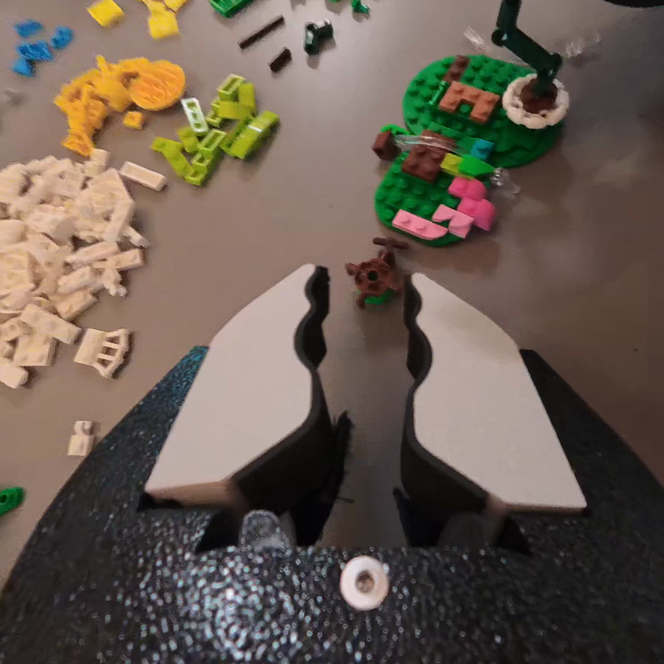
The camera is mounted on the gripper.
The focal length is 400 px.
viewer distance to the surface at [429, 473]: 0.071 metres.
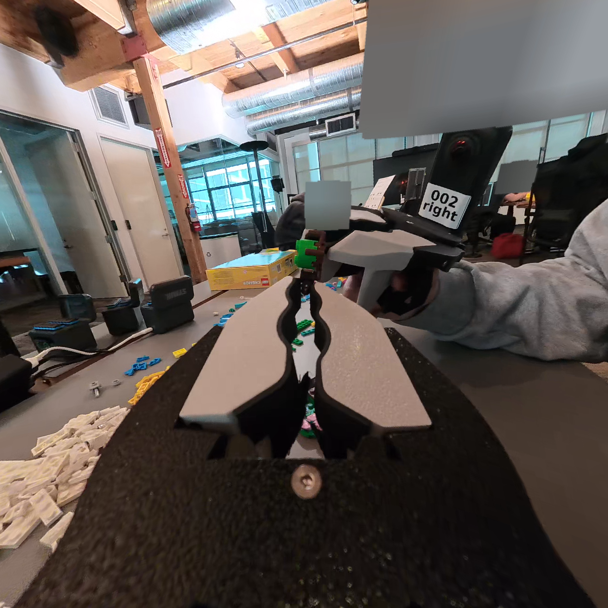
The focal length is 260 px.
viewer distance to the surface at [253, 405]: 0.067 metres.
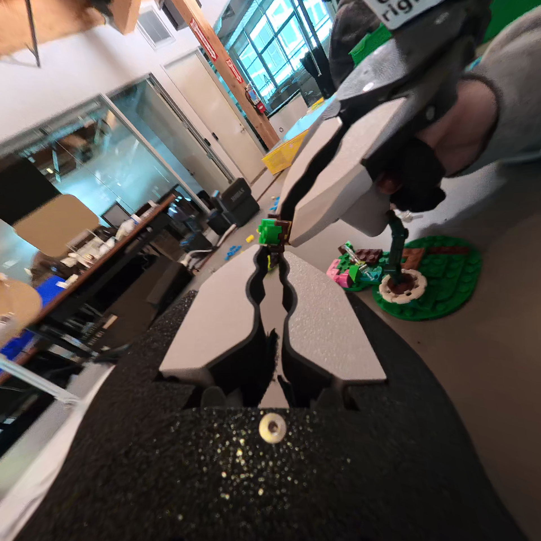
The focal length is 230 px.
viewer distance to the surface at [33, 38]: 2.470 metres.
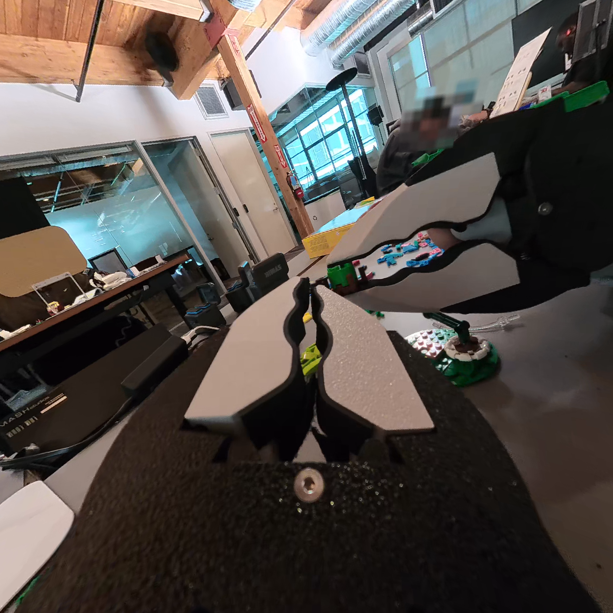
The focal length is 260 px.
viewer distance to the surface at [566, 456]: 0.126 metres.
